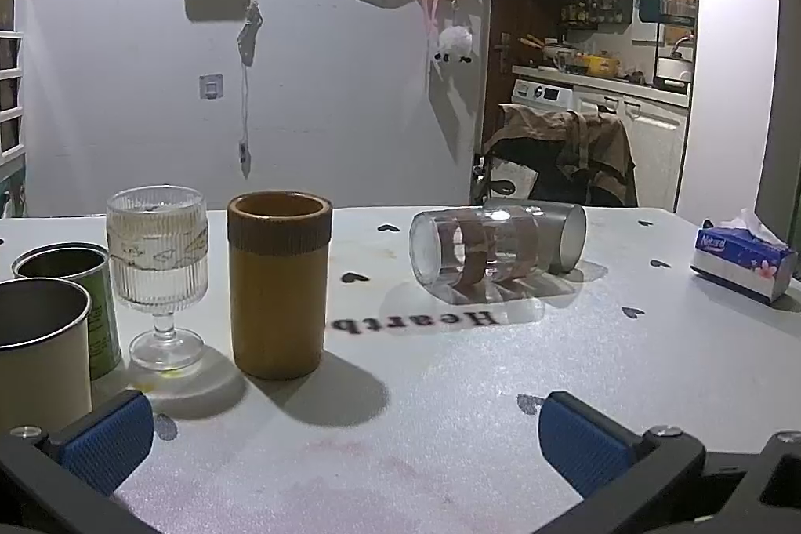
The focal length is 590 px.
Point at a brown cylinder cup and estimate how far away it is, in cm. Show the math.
Location: (278, 283)
Edges: (279, 190), (279, 380)
Size in the image = 380 − 190 = 190 px
True size ≈ 13.6 cm
Depth = focal length × true size / size in the image = 590 × 13.6 / 190 = 42.2 cm
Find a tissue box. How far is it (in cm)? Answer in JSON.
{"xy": [743, 263], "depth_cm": 56.1}
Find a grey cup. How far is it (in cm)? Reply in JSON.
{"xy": [563, 236], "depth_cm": 59.2}
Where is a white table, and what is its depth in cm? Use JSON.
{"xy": [425, 432], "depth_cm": 35.7}
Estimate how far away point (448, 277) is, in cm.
55.4
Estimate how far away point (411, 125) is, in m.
1.397
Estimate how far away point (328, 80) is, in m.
1.326
